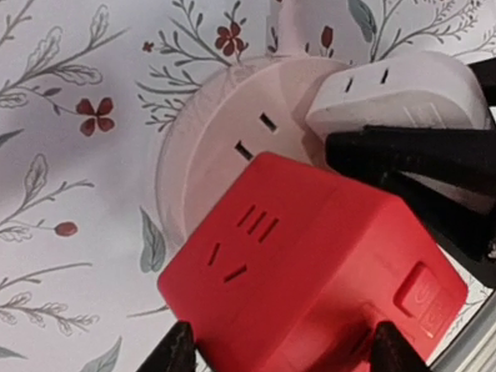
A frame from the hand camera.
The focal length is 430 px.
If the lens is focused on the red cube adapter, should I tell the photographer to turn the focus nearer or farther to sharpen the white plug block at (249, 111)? farther
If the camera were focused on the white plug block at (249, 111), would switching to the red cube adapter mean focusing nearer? yes
